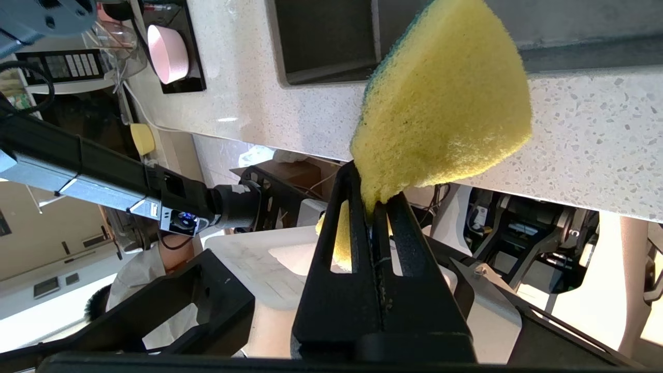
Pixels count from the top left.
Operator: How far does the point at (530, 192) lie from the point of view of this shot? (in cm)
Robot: 28.3
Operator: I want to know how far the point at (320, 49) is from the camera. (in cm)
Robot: 55.9
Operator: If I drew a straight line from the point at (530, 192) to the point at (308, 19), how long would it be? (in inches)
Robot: 16.7
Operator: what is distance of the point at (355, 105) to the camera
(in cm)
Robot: 40.6
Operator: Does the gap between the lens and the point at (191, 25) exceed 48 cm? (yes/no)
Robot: yes
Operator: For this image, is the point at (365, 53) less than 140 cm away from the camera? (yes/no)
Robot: yes
